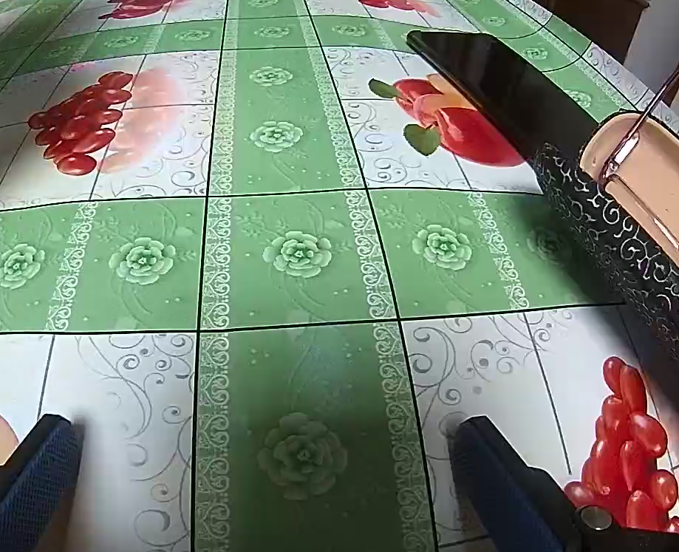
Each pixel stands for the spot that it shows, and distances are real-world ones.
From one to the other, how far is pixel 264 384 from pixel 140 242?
0.068 m

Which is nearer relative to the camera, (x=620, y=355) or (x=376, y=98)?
(x=620, y=355)

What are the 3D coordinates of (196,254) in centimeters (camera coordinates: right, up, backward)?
(-4.8, 0.7, -14.6)

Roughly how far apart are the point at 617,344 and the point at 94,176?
0.217m

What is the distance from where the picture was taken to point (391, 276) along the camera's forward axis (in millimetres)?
151

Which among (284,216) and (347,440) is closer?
(347,440)

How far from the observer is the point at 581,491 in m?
0.112

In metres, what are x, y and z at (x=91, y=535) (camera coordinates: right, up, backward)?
(-0.059, -0.066, -0.087)

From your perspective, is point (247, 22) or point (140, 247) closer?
point (140, 247)

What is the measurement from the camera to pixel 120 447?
0.103 m

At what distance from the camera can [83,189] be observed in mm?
159

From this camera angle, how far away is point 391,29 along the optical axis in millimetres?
294

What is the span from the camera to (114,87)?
210mm

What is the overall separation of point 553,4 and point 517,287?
1.343m

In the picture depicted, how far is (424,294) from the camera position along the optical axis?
148 millimetres

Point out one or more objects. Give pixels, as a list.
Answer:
- glasses case (664, 310)

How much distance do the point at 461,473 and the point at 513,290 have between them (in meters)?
0.070

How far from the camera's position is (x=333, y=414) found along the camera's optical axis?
11.9cm
